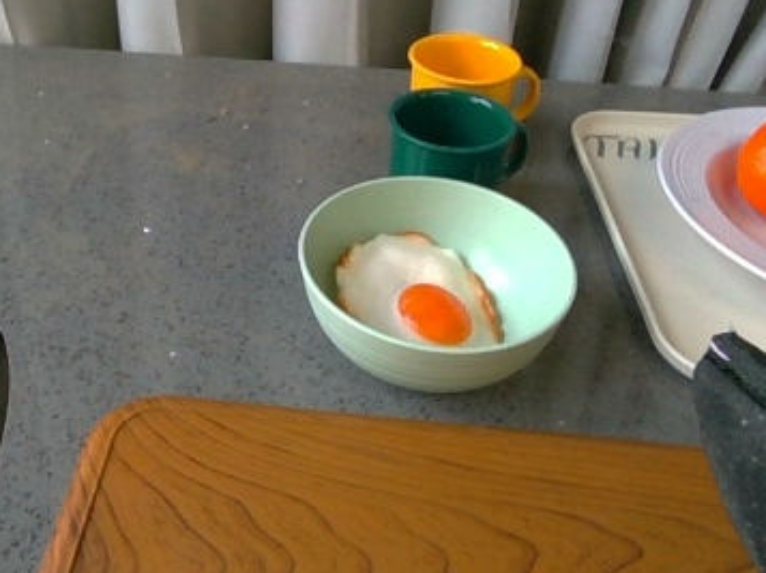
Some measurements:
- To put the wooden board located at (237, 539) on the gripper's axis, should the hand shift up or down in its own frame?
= down
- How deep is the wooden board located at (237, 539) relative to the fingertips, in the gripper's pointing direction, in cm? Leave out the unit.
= 13.3
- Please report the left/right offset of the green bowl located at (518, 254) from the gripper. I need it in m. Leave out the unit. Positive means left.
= -0.119
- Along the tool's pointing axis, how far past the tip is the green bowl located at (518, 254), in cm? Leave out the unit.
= 27.9
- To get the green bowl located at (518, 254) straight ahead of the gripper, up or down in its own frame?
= down
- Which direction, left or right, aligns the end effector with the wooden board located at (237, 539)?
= left
